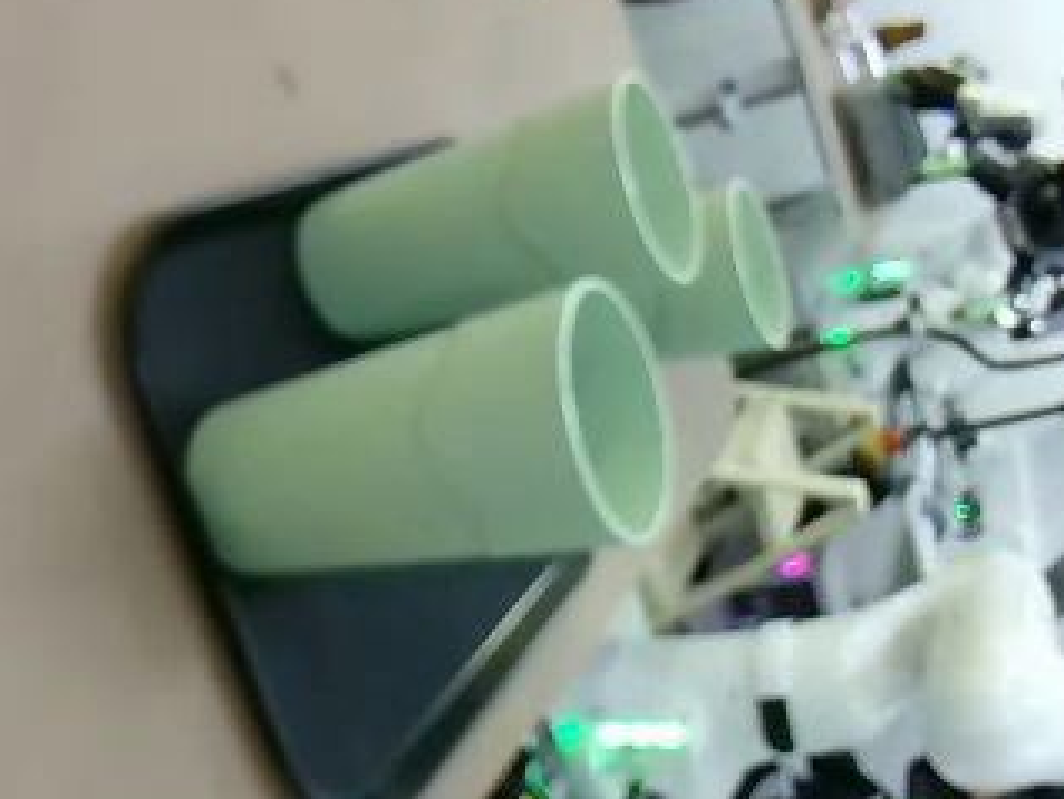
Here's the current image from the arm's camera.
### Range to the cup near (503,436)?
Its depth is about 36.7 centimeters.

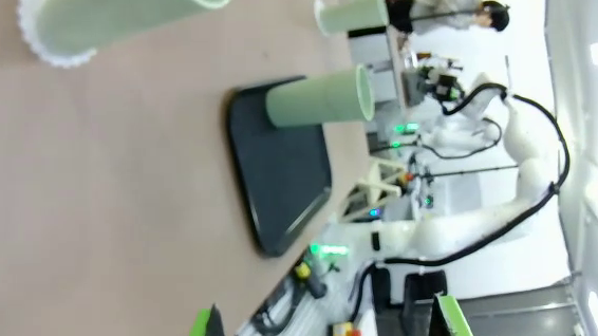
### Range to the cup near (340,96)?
Its depth is about 55.8 centimeters.

